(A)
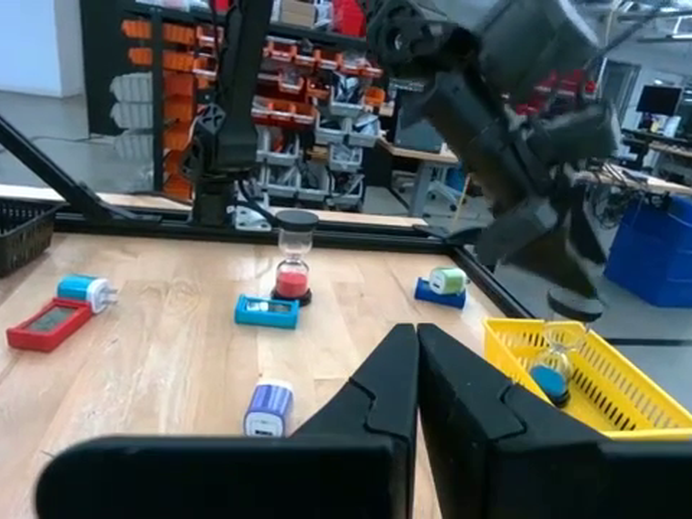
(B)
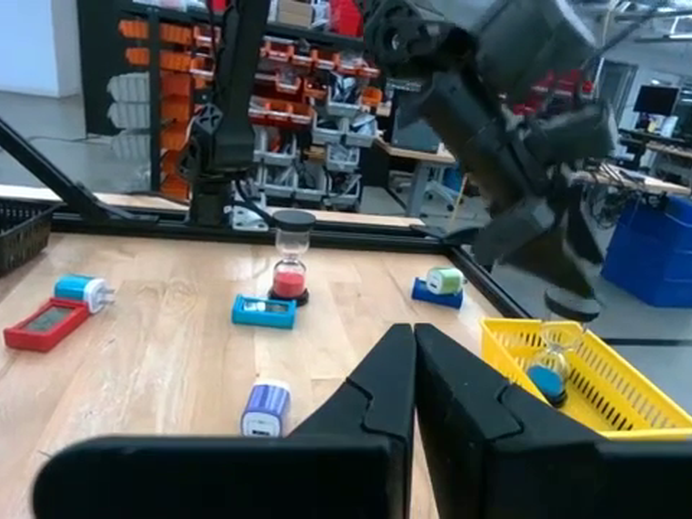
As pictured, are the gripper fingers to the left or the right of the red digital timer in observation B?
Right.
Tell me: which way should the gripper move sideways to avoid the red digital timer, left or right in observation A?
Right.
